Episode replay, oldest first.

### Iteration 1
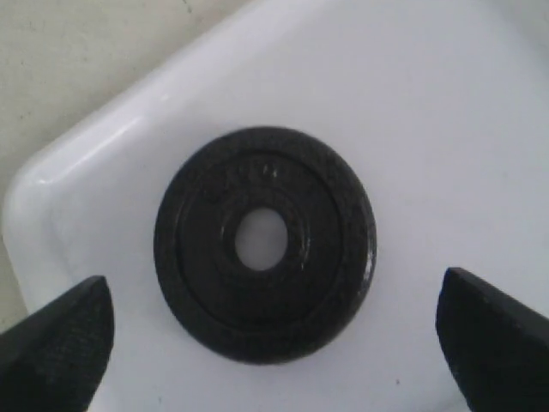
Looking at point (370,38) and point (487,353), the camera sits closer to point (487,353).
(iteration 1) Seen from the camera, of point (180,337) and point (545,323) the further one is point (180,337).

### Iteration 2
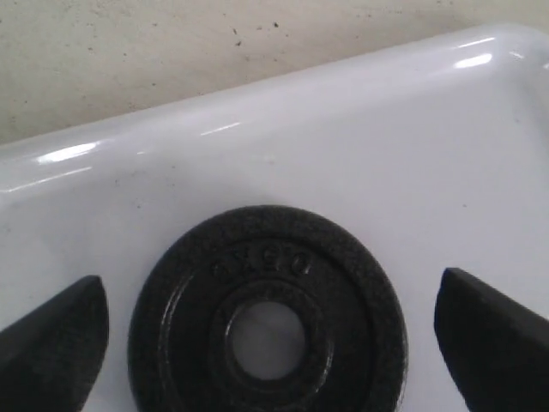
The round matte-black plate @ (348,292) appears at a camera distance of 142 mm.
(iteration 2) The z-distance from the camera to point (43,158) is 154 mm.

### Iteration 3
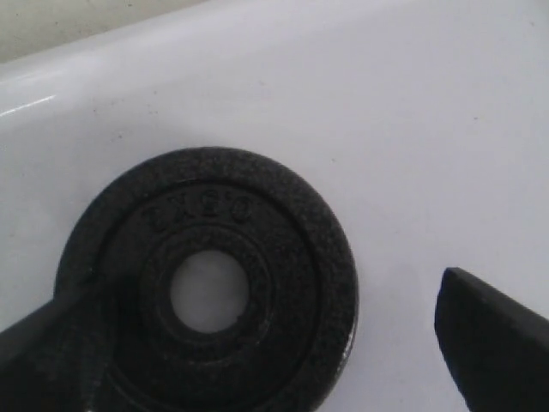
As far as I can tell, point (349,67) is 157 mm from the camera.
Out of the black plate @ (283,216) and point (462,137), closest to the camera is the black plate @ (283,216).
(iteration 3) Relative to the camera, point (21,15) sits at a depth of 160 mm.

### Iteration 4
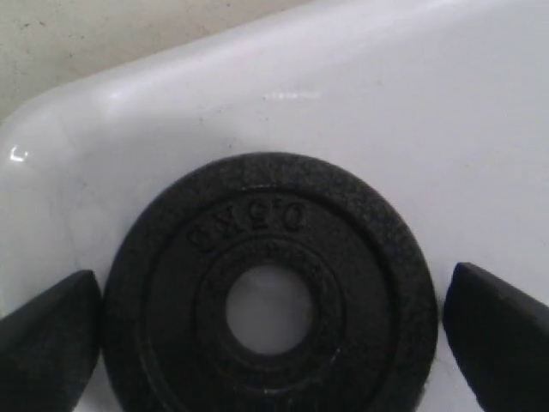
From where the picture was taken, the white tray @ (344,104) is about 131 mm away.

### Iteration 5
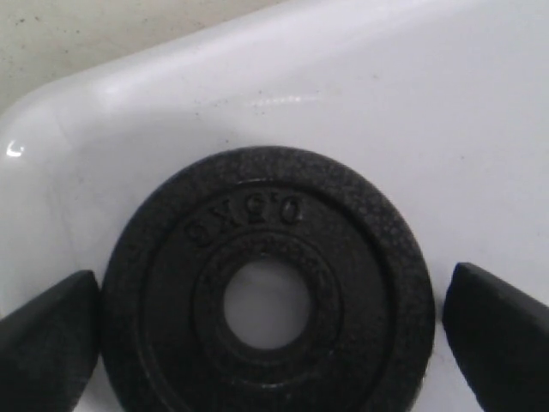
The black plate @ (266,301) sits 120 mm from the camera.
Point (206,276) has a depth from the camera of 111 mm.
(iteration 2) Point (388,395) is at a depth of 133 mm.
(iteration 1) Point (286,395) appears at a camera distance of 173 mm.

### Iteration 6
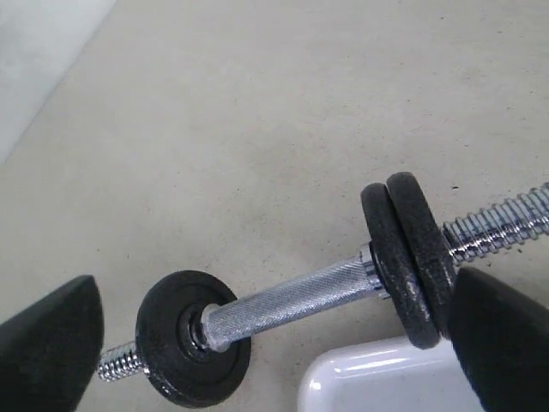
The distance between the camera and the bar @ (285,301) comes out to 211 mm.
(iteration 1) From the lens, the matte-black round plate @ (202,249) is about 172 mm away.
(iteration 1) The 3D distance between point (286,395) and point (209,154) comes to 103 mm.
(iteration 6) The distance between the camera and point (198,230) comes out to 421 mm.
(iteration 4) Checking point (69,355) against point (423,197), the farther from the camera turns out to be point (423,197).
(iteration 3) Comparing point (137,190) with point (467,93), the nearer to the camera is point (137,190).
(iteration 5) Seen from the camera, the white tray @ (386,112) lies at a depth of 131 mm.
